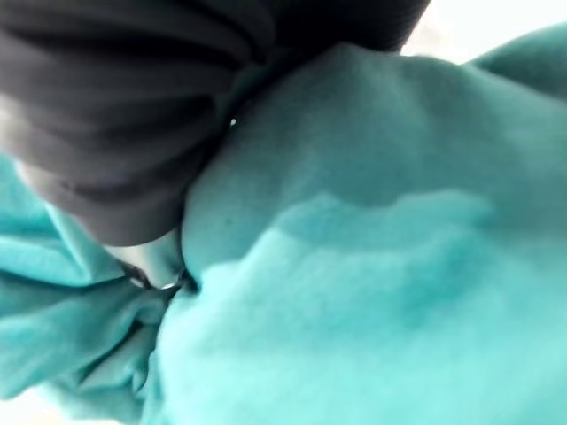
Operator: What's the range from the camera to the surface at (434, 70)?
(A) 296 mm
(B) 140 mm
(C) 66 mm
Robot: C
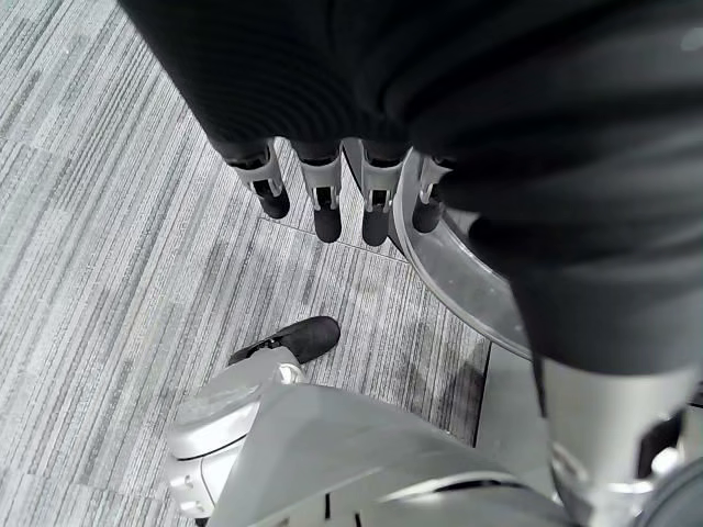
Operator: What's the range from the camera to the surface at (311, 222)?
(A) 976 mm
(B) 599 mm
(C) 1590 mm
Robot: B
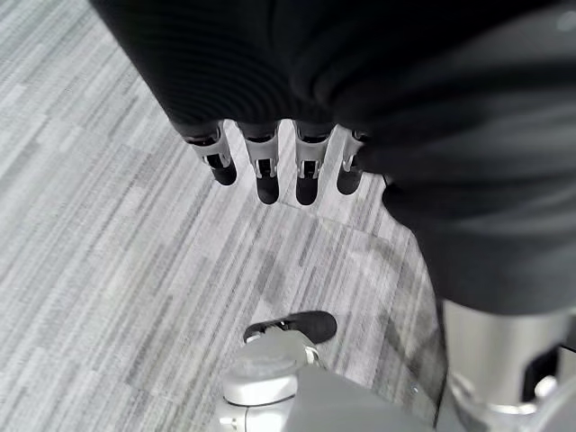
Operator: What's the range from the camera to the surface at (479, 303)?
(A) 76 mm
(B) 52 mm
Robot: A
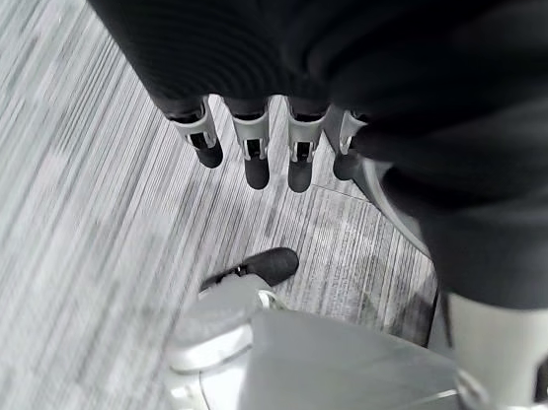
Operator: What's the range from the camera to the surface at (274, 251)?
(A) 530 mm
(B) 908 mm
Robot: A
